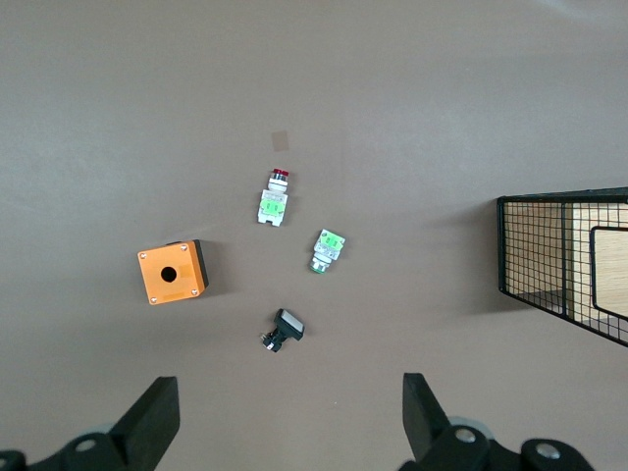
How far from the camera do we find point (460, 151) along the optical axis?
23.58 inches

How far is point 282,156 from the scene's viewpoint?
0.58 metres

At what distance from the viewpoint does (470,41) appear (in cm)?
58.1

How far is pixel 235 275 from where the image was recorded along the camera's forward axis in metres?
0.60

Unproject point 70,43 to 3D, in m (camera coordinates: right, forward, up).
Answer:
(-0.358, 0.547, 0.284)

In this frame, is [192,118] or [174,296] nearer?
[174,296]

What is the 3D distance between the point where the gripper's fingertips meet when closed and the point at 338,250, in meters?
0.42

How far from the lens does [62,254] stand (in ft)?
1.90

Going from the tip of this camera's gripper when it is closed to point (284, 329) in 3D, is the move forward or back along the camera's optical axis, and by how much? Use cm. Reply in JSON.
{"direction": "forward", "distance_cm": 41.7}

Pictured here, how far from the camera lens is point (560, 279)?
19.22 inches

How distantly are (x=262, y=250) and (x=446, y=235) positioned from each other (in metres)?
0.30

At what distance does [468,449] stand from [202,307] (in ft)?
1.80

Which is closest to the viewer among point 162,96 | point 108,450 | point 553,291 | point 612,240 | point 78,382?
point 108,450

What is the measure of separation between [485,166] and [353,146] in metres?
0.21

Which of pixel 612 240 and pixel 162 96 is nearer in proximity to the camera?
pixel 612 240

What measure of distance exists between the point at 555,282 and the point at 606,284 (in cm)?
7.3

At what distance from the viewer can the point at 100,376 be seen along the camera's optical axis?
1.975 feet

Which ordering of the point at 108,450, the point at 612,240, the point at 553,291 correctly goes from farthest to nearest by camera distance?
the point at 553,291, the point at 612,240, the point at 108,450

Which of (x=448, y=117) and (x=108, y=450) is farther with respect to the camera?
(x=448, y=117)

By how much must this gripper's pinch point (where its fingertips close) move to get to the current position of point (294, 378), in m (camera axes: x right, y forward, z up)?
(-0.026, 0.458, -0.165)

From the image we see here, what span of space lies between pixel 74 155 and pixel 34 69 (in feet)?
0.43

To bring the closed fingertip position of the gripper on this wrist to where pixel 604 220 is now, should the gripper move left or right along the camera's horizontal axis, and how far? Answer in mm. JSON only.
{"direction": "right", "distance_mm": 325}

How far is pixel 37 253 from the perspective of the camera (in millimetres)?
576

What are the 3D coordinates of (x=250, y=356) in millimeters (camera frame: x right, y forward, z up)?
(-107, 614, -189)

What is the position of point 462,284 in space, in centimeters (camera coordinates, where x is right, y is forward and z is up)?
(23.9, 62.2, -7.3)

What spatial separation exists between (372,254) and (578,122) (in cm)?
39.4

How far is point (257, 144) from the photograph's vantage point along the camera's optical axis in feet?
1.90
